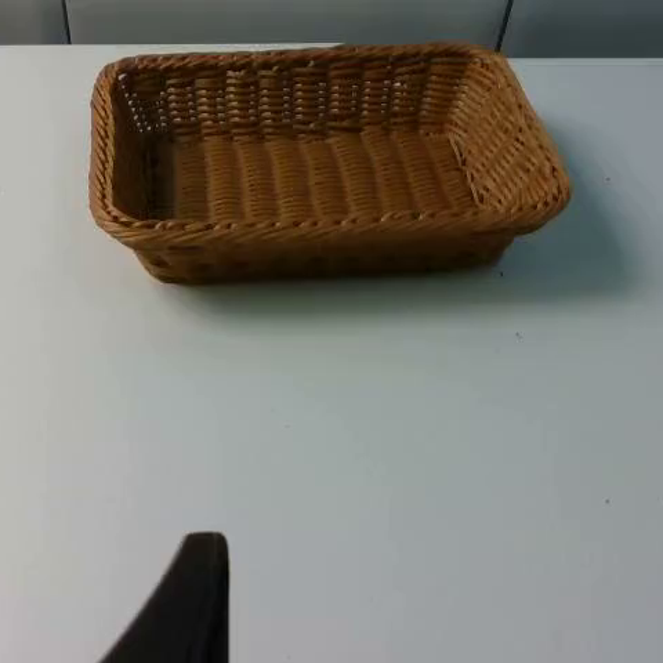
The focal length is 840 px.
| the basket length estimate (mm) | 297 |
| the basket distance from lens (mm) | 495 |
